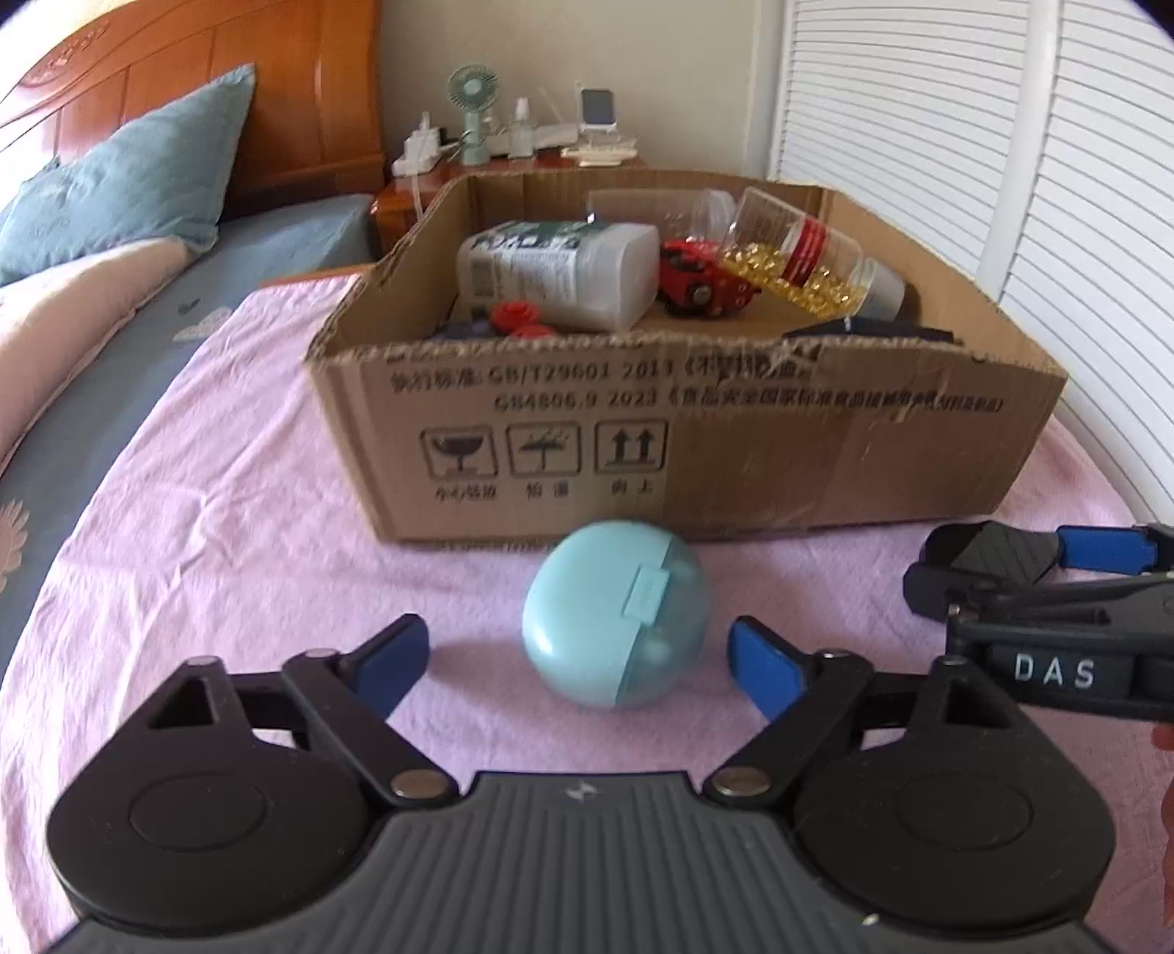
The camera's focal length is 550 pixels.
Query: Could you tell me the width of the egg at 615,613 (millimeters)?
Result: Approximately 50 mm
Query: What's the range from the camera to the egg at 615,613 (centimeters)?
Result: Approximately 14.1 cm
